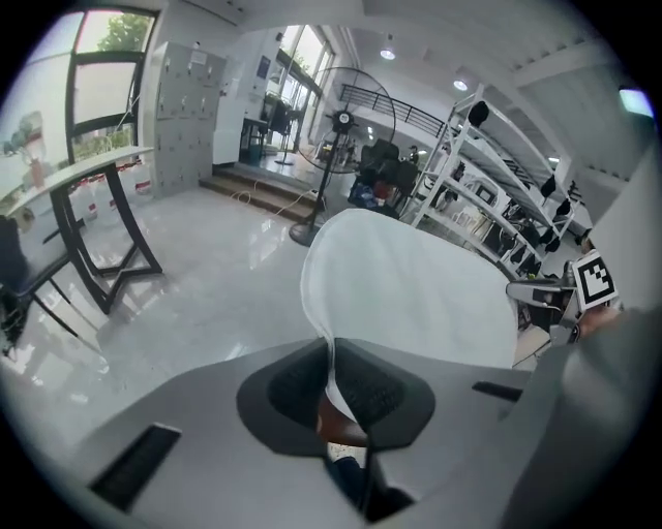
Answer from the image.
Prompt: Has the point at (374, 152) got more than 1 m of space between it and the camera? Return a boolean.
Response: true

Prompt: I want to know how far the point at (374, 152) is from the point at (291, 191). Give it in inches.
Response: 46.3

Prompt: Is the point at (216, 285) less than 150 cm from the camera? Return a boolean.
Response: true

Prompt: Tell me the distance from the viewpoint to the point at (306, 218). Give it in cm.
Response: 178.2

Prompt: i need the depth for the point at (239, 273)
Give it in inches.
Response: 40.4

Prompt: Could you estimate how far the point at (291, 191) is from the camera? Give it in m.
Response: 1.987

